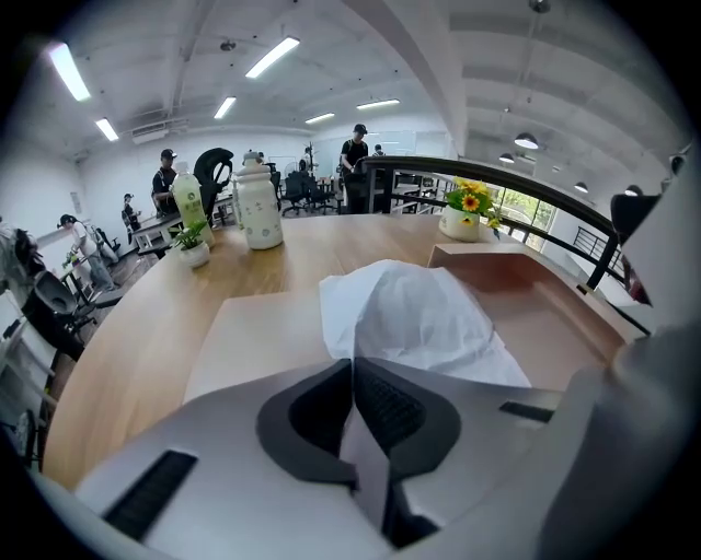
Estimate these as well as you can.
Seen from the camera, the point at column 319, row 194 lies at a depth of 3682 mm.
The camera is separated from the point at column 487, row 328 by 146 mm.
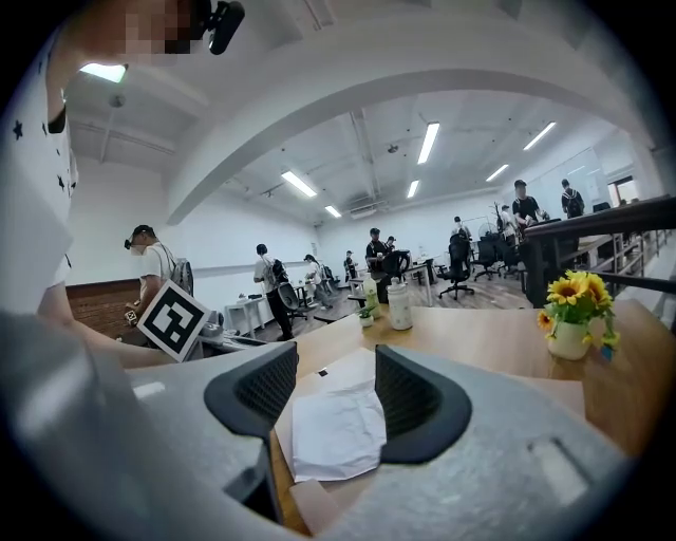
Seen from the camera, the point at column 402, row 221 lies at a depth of 5235 mm.
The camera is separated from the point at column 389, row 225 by 5398 mm.
